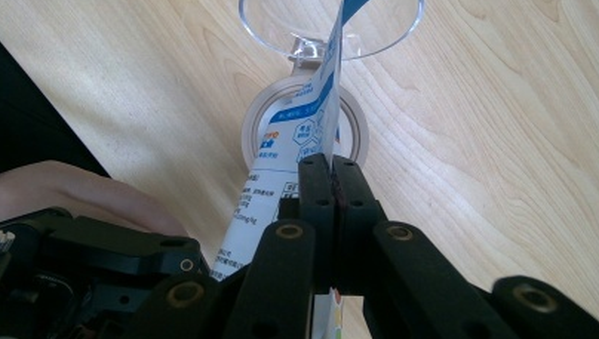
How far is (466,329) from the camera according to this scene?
0.158 feet

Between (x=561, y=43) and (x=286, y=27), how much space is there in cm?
26.9

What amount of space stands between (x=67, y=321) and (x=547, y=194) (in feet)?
1.282

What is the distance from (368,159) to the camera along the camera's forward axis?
29.7 centimetres

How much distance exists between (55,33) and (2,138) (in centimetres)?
10.4

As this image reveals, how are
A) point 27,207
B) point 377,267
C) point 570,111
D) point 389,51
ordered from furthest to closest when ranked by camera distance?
point 570,111
point 389,51
point 27,207
point 377,267

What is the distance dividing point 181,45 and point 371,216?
255mm

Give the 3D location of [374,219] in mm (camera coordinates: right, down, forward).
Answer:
(19, 13, 81)

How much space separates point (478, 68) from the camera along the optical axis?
1.002ft

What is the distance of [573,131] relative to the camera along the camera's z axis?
1.049ft

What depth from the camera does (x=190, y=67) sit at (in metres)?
0.275

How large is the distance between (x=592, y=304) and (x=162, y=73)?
476 mm

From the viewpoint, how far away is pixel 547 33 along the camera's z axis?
312 mm

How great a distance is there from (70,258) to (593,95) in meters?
0.438

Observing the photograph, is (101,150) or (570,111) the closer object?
(101,150)

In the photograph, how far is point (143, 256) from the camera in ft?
0.326

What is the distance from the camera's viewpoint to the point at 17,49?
10.23 inches

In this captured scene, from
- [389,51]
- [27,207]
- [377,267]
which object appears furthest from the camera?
[389,51]

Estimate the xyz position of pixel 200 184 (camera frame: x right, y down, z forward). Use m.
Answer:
(-0.086, 0.013, 0.281)

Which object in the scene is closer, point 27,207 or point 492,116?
point 27,207

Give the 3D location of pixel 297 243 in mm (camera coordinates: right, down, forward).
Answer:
(0, 16, 70)

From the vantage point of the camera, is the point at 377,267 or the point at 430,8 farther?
the point at 430,8

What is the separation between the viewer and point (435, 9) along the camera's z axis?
0.298 m
